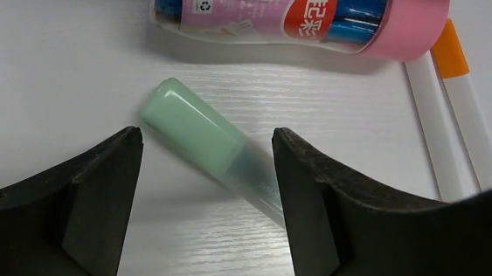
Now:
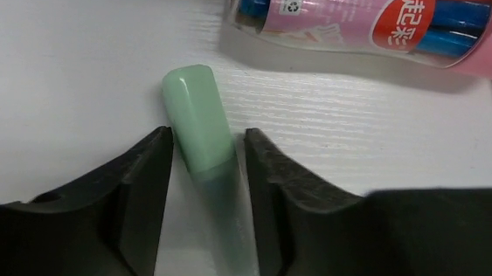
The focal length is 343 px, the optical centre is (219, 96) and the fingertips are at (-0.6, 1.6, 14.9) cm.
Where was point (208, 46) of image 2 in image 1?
[135, 43]
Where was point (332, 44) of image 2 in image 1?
[250, 38]
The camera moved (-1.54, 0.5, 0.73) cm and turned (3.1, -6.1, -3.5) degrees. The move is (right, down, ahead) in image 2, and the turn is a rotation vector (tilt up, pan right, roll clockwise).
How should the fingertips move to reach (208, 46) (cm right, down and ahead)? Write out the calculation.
Same point in image 1: (135, 43)
Lens distortion: small
Without the rotation = (135, 43) rotated by (-3.1, 6.1, 3.5) degrees = (176, 59)
Disparity in x = 176 - 208 = -32 px
Pixels from centre = 176 - 219 = -43 px
Depth = (focal length * move right - pixels from centre * move ahead) / disparity = (343 * (-1.54) - (-43) * 0.73) / (-32) = (-528.22 - (-31.39)) / (-32) = -496.83 / (-32) = 15.5 cm
Right of the camera = (x - centre x) * depth / focal length = (208 - 219) * 15.5 / 343 = -0.5 cm
Down from the camera = (y - centre y) * depth / focal length = (46 - 96) * 15.5 / 343 = -2.3 cm
Offset = (right, down, depth) - fingertips = (-0.5, -2.3, 15.5) - (-0.6, 1.6, 14.9) = (0.1, -3.9, 0.6) cm
Would the fingertips close on that exact spot? no
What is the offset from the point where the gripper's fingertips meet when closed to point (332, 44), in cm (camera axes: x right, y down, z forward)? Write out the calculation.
Same point in image 1: (250, 38)
Lens distortion: small
Without the rotation = (250, 38) rotated by (-3.1, 6.1, 3.5) degrees = (290, 59)
Disparity in x = 290 - 332 = -42 px
Pixels from centre = 290 - 219 = 71 px
Depth = (focal length * move right - pixels from centre * move ahead) / disparity = (343 * (-1.54) - 71 * 0.73) / (-42) = (-528.22 - 51.83) / (-42) = -580.05 / (-42) = 13.8 cm
Right of the camera = (x - centre x) * depth / focal length = (332 - 219) * 13.8 / 343 = 4.5 cm
Down from the camera = (y - centre y) * depth / focal length = (44 - 96) * 13.8 / 343 = -2.1 cm
Offset = (right, down, depth) - fingertips = (4.5, -2.1, 13.8) - (-0.6, 1.6, 14.9) = (5.1, -3.7, -1.1) cm
Would the fingertips close on that exact spot? no
